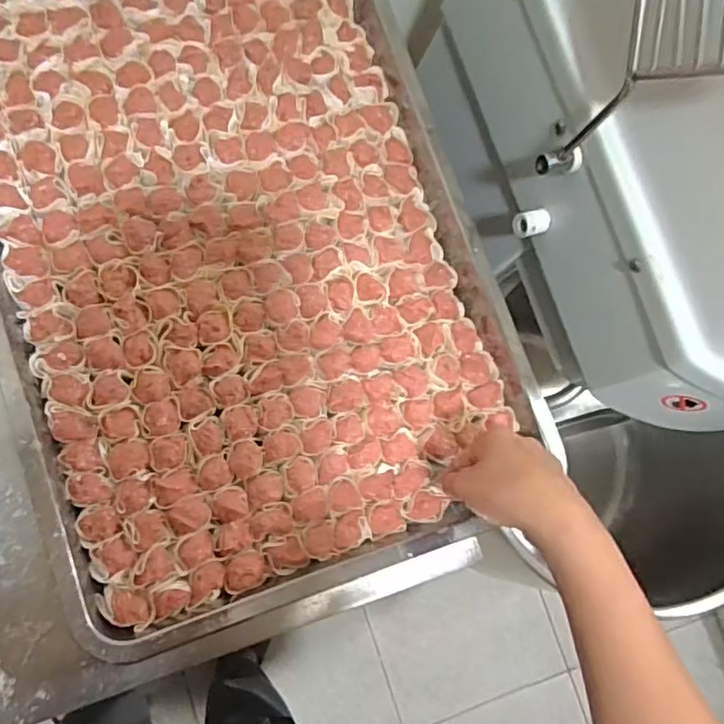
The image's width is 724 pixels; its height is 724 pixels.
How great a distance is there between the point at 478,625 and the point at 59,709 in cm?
102.7

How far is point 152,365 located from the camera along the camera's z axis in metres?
0.44

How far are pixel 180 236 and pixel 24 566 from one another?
11.00 inches

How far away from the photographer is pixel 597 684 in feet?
1.08

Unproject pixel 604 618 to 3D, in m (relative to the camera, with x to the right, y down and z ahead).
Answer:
(0.126, 0.138, 0.330)

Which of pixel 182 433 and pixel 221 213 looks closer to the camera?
pixel 182 433

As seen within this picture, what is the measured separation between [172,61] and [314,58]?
0.12 meters

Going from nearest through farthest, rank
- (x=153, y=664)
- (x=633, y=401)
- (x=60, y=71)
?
(x=153, y=664), (x=60, y=71), (x=633, y=401)

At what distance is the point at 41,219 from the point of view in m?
0.44

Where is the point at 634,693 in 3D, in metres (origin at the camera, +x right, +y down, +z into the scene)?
(0.136, 0.170, 0.315)

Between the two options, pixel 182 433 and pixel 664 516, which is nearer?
pixel 182 433

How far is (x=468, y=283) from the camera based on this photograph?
53.9 cm

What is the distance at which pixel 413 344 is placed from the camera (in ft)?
1.66

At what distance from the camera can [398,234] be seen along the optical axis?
1.757 ft

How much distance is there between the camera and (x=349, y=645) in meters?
1.22

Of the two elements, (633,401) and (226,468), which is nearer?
(226,468)

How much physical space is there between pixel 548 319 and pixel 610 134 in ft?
0.64

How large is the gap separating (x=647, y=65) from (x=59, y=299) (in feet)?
1.49

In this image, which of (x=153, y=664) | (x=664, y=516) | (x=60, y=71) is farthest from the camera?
(x=664, y=516)

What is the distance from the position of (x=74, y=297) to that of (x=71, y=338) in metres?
0.03

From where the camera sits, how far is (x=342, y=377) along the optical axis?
0.48 metres

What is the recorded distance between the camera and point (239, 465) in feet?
1.42

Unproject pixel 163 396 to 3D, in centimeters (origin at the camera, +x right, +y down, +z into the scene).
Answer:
(-15.0, 2.6, 43.2)
